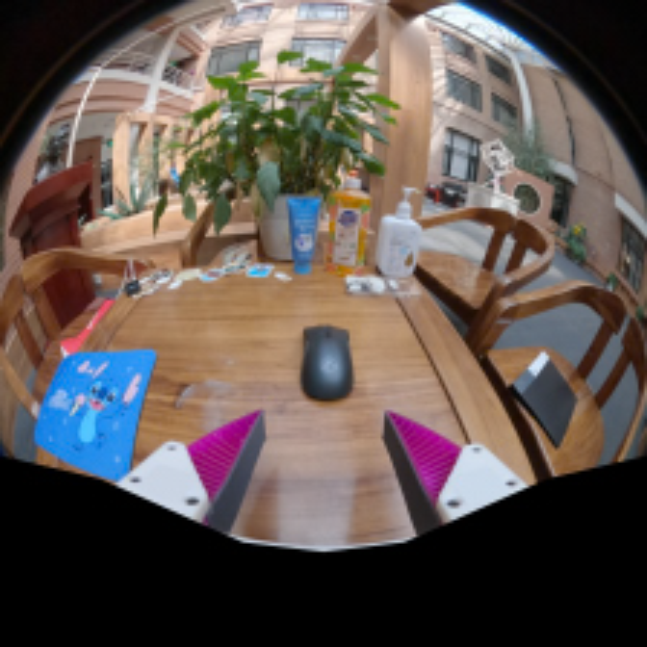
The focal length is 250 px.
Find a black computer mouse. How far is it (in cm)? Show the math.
Pixel: (327, 371)
Edge pixels: (304, 363), (350, 363)
Size in the image = 350 - 304 = 46 px
Real size: about 5.2 cm
Distance from the camera = focal length * real size / size in the image = 250 * 5.2 / 46 = 28.3 cm
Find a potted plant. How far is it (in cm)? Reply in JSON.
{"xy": [258, 148], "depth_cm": 68.3}
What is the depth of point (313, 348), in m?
0.295
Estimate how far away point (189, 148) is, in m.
0.784
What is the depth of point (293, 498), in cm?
18.1
